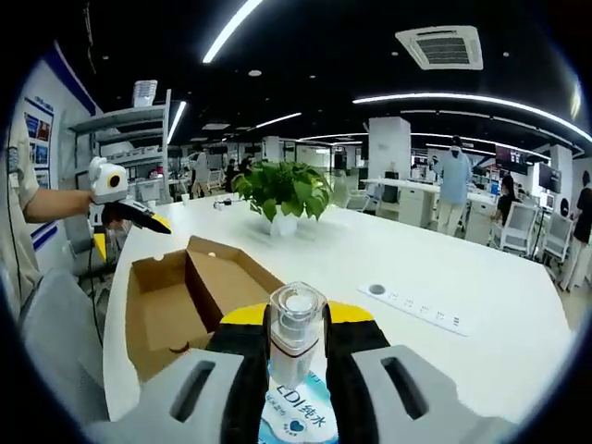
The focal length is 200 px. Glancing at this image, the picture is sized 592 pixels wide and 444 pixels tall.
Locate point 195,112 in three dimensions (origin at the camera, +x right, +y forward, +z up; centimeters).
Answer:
(-264.1, 402.5, 276.5)

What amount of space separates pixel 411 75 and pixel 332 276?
356.2 cm

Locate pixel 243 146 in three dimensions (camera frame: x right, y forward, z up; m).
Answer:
(-1.646, 5.569, 2.220)

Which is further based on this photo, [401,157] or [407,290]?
[401,157]

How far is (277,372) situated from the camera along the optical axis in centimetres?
12.7

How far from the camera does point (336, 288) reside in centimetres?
43.6

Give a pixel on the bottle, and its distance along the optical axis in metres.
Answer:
[296,344], 0.102 metres

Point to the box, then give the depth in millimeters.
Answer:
(166, 310), 314 millimeters

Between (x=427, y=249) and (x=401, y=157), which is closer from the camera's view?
(x=427, y=249)

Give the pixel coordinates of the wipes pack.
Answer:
(292, 413)

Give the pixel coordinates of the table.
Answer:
(482, 361)

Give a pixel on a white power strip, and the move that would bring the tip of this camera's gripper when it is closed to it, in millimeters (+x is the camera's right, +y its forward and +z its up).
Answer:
(416,310), offset (244, 199, -141)

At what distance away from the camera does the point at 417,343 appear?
243 millimetres

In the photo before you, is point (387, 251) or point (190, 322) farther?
point (387, 251)

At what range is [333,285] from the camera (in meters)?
0.448

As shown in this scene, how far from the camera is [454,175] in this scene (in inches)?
70.39

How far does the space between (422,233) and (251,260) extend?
0.744 metres

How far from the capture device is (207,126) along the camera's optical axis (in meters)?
5.036

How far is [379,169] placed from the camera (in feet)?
16.584

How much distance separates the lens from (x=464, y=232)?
78.94 inches

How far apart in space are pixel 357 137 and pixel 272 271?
18.844 ft

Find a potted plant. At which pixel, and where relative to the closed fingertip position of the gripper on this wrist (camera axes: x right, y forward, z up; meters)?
(277, 192), offset (-0.078, 0.539, 0.144)

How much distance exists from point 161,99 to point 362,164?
17.893ft
